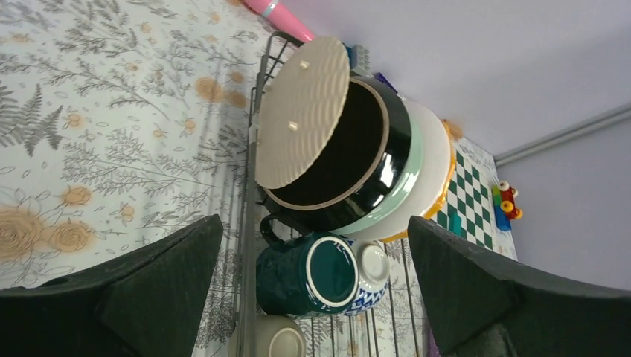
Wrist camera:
**Question:** Across, is the teal mug bigger than 300 millimeters?
**Answer:** No.

**Question:** Given the patterned bowl and the teal mug, return the one farther from the camera.
**Answer:** patterned bowl

